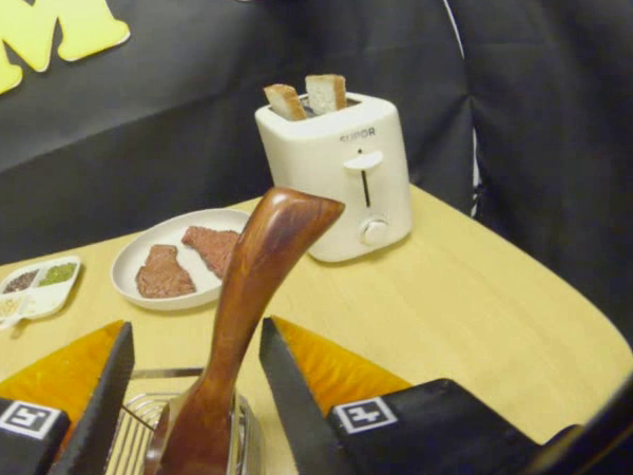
distance from the dark wooden spoon at (x=241, y=322) to the white toaster at (x=341, y=169) is roughly 8.4 inches
Relative to the camera, the white toaster at (x=341, y=169) sits at a depth of 11.7 inches.
Measured from the camera, the point at (x=80, y=33) is 15.3 inches away.
Of the dark wooden spoon at (x=241, y=322) and the point at (x=347, y=307), the camera is closer to the dark wooden spoon at (x=241, y=322).
